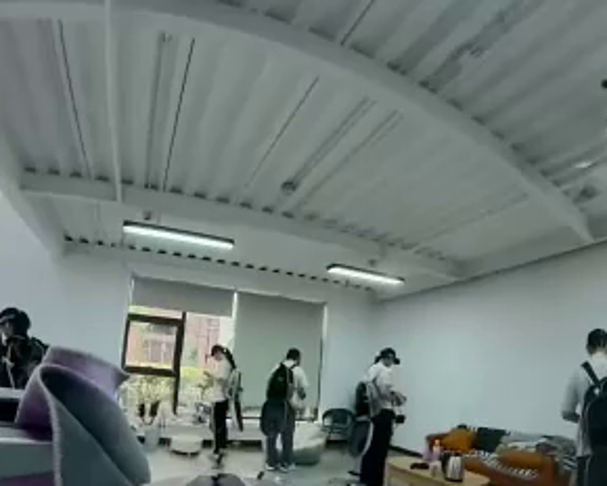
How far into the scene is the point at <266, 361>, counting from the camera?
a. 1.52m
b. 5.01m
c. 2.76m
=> b.
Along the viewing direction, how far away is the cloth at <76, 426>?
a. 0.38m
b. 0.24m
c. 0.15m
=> c.
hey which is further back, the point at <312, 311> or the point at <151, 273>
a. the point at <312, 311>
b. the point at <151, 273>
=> a.
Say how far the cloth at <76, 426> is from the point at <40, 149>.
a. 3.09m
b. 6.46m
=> a.
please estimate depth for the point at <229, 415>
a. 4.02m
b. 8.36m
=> a.
